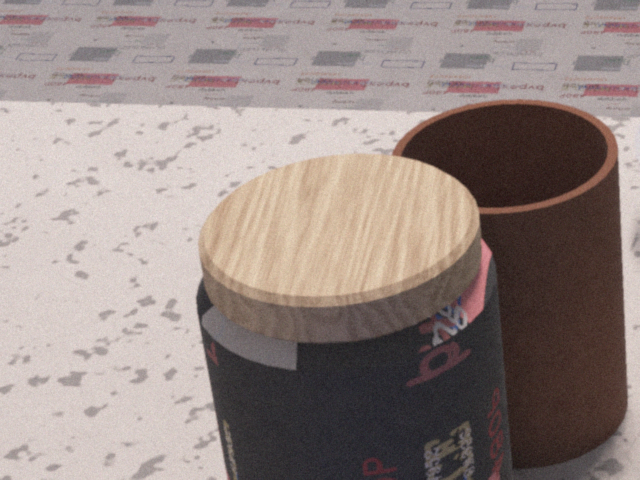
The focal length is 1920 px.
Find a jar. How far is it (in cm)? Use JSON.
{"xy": [353, 325], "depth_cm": 49.7}
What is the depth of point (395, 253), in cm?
50.7
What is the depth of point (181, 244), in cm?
74.3
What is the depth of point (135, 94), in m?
2.504
